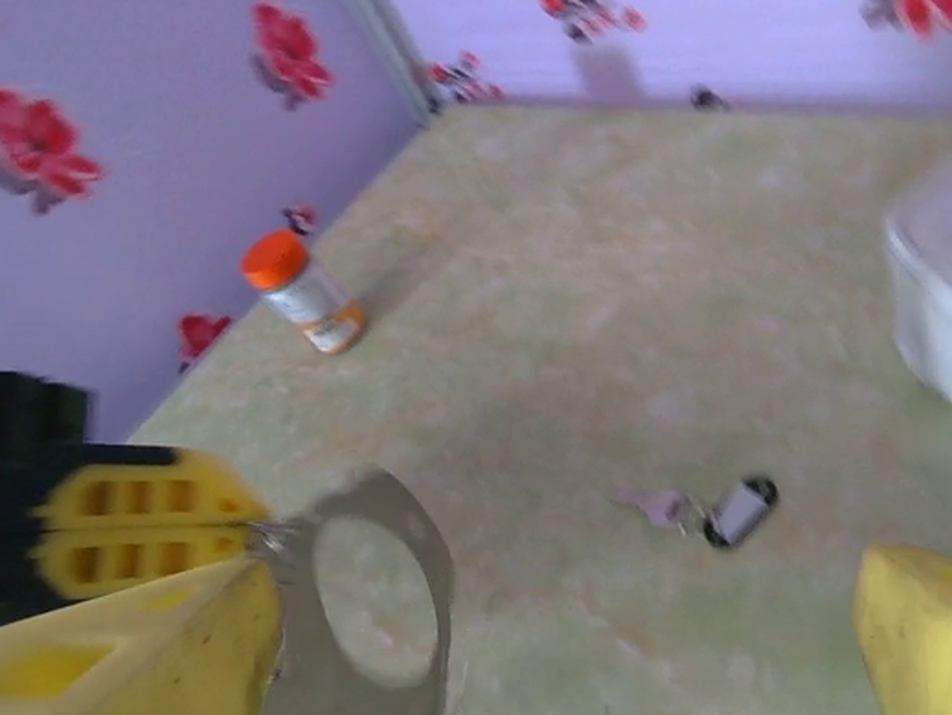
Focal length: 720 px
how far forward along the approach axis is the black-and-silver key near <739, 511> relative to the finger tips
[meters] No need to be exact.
0.24

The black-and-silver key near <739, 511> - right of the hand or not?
yes

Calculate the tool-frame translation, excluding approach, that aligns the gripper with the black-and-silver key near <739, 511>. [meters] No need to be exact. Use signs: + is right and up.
(0.10, -0.19)

